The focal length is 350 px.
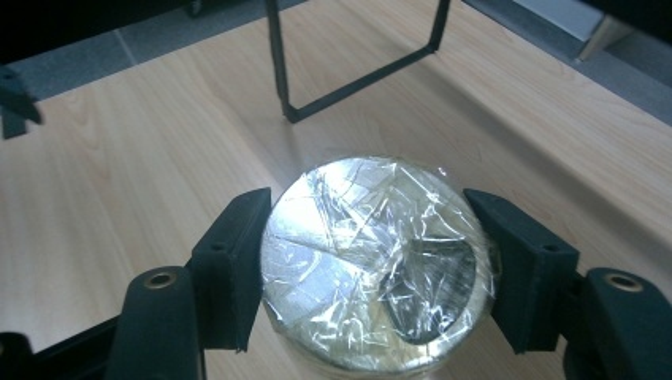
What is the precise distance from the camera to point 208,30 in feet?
4.732

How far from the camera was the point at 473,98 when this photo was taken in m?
0.501

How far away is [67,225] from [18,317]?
0.099 metres

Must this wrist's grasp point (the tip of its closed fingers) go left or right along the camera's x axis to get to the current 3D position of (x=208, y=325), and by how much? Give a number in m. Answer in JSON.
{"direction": "left", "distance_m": 0.036}

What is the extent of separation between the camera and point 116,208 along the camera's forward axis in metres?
0.399

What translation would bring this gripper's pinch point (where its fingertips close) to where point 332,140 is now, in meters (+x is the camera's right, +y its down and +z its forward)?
(-0.014, -0.073, 0.344)

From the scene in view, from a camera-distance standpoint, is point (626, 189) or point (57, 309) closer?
point (57, 309)

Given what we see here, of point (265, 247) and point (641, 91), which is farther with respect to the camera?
point (641, 91)

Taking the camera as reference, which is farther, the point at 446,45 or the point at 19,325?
the point at 446,45

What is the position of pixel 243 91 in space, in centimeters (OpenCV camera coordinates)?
(-13.6, -14.7, 50.8)

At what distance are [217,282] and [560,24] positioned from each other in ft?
5.962

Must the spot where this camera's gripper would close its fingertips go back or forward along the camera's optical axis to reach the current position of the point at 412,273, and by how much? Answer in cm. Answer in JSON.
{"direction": "back", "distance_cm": 3.1}

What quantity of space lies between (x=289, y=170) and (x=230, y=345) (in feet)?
1.182

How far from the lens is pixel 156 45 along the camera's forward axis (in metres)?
1.391

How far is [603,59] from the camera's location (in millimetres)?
1457

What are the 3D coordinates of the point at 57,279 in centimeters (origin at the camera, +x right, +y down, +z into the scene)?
(-28.6, 9.1, 35.2)

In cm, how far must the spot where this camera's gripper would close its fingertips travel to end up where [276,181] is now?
31.8

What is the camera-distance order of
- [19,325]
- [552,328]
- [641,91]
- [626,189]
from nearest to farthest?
[552,328] → [19,325] → [626,189] → [641,91]

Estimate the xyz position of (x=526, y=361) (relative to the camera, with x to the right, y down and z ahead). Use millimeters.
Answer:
(173, 155, 310)

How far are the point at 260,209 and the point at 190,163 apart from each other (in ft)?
1.260

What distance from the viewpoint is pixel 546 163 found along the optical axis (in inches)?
17.10

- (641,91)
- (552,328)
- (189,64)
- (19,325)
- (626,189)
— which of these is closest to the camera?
(552,328)

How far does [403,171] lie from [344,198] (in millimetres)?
18

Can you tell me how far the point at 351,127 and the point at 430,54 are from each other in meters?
0.208

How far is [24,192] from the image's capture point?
407 millimetres

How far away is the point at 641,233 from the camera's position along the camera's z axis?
380 mm

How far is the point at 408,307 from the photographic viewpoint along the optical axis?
78mm
